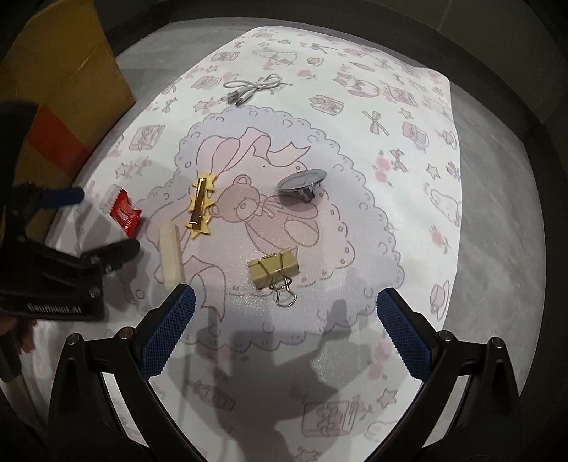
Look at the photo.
the surface at 156,274 depth estimate: 16.1cm
the surface at 179,270 camera depth: 16.3cm
the surface at 173,379 / the surface at 156,274 distance: 9.3cm
distance camera to the surface at 173,379: 13.2cm
the surface at 279,404 camera distance: 12.8cm
the surface at 260,336 compared to the surface at 342,86, nearer: The surface at 260,336
depth at the surface at 400,374: 13.4cm
